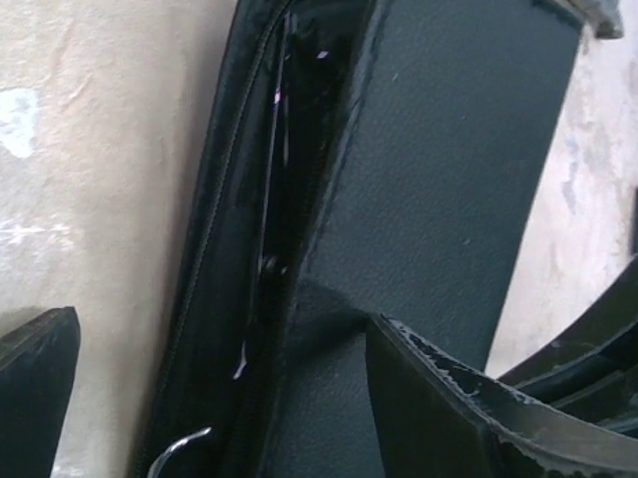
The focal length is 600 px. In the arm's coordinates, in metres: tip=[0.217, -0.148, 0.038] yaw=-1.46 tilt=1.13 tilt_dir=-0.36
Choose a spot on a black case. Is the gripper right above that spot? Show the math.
Black case: pixel (398, 62)
Where the gripper would land: (180, 322)
Gap right in the picture ≈ 0.026 m
Gap up in the picture ≈ 0.064 m
Picture right, in the arm's axes = (cos(yaw), sin(yaw)) = (cos(-1.46), sin(-1.46)) = (0.111, -0.994)
Picture up, in the arm's axes = (-sin(yaw), cos(yaw)) = (0.994, 0.111)
Move = gap right × picture right + gap up × picture up = 0.026 × (0.111, -0.994) + 0.064 × (0.994, 0.111) = (0.067, -0.019) m
Target = tip + move = (0.217, -0.148) + (0.067, -0.019) = (0.284, -0.167) m
Distance to move = √(0.067² + (-0.019)²) = 0.070 m
Lined up (within 0.02 m)? 0.070 ≥ 0.02, so no
